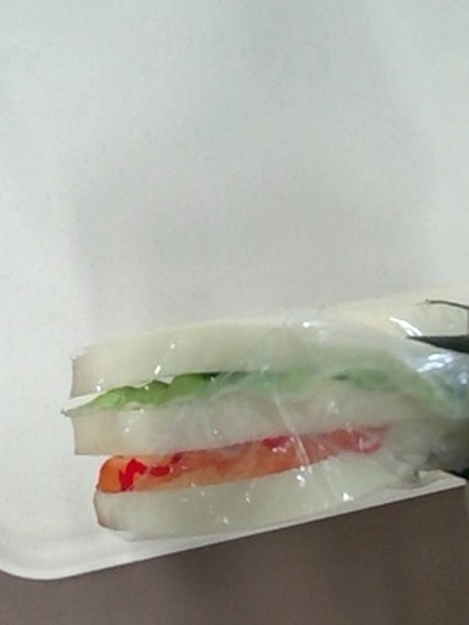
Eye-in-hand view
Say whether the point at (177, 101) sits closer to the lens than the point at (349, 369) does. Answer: No.
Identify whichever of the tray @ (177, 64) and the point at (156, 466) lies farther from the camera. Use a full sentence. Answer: In this photo, of the tray @ (177, 64) and the point at (156, 466), the more distant one is the tray @ (177, 64).
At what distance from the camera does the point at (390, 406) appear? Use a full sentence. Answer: Relative to the camera, the point at (390, 406) sits at a depth of 14.4cm.
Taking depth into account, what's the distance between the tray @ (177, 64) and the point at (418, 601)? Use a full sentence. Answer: Measured point to point, the tray @ (177, 64) and the point at (418, 601) are 24.2cm apart.
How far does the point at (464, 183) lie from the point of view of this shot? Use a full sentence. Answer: The distance from the camera to the point at (464, 183) comes out to 30.3cm.
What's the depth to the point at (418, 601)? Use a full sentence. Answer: The camera sees the point at (418, 601) at a depth of 28.9cm.
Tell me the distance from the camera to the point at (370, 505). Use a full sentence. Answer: The distance from the camera to the point at (370, 505) is 28.3cm.
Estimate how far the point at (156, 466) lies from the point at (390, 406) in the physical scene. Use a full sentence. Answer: The direct distance between the point at (390, 406) and the point at (156, 466) works out to 5.9cm.
